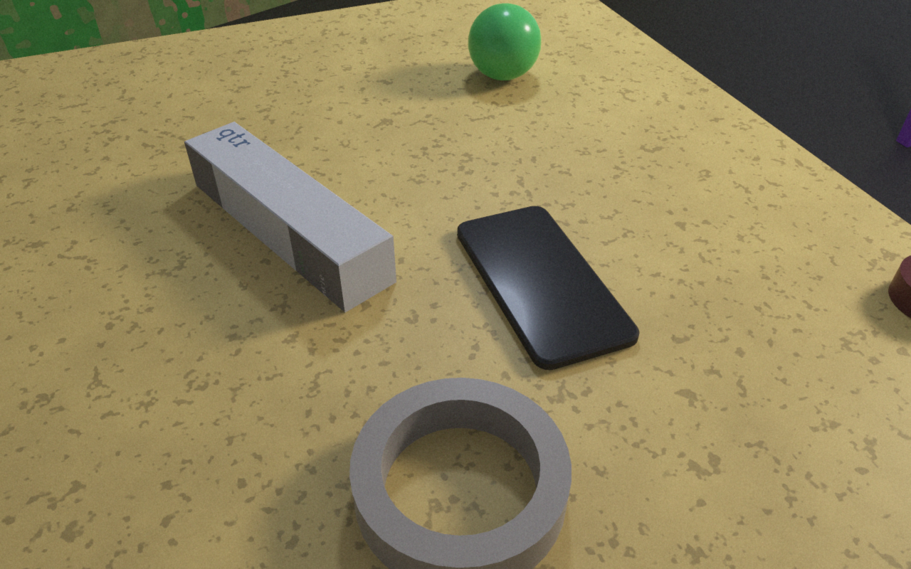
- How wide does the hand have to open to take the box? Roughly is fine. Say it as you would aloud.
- six centimetres
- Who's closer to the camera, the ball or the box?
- the box
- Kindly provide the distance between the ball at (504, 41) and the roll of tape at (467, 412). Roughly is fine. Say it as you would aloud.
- thirty-eight centimetres
